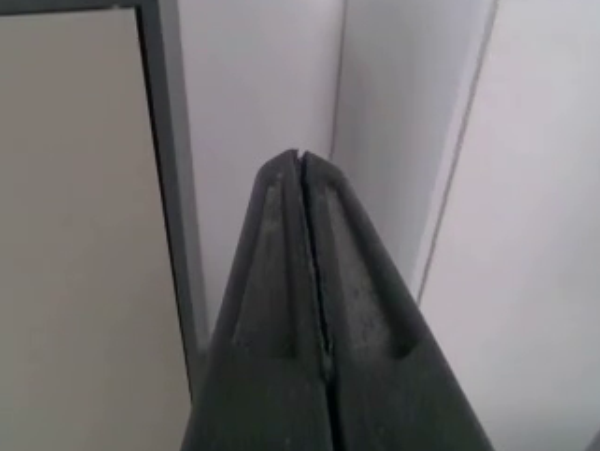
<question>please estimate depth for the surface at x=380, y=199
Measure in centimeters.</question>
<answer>37</answer>
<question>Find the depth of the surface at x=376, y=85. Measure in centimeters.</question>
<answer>35</answer>
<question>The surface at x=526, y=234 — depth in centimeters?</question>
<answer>31</answer>
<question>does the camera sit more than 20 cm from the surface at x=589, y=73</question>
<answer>Yes.</answer>
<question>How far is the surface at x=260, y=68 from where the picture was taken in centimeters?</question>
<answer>43</answer>
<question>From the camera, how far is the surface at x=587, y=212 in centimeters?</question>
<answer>31</answer>
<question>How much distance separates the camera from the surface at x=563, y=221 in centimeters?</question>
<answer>31</answer>
